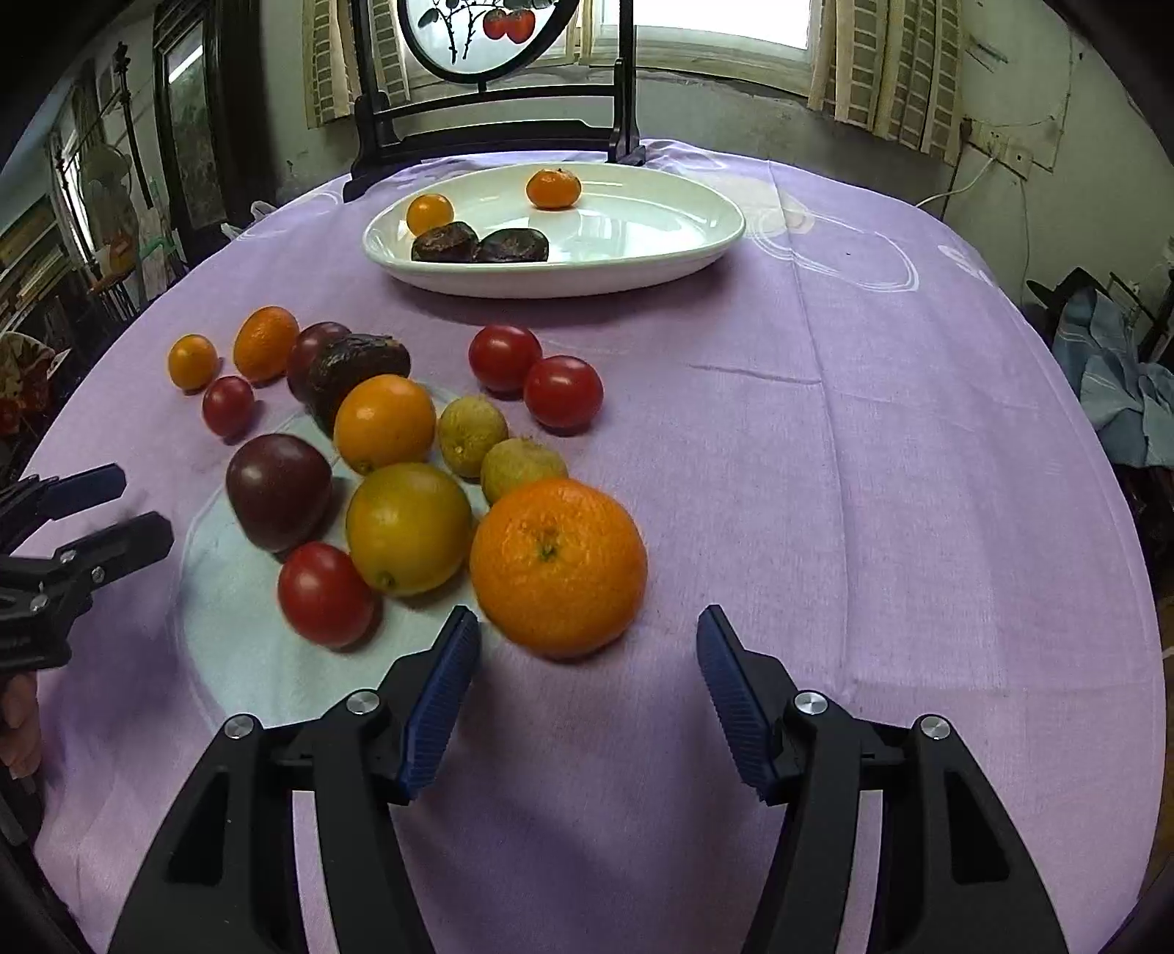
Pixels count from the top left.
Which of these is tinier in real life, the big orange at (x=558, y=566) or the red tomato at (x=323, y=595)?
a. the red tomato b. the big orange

a

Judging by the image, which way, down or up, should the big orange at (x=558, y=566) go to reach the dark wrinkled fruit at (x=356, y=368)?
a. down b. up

b

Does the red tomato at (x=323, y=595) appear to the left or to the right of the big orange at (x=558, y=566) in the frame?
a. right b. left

b

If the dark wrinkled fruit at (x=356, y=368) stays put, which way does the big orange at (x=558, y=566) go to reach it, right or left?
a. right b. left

b

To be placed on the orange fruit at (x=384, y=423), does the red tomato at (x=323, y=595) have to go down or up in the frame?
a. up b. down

a

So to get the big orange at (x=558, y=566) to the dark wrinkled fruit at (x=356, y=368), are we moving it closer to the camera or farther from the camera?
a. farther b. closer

a

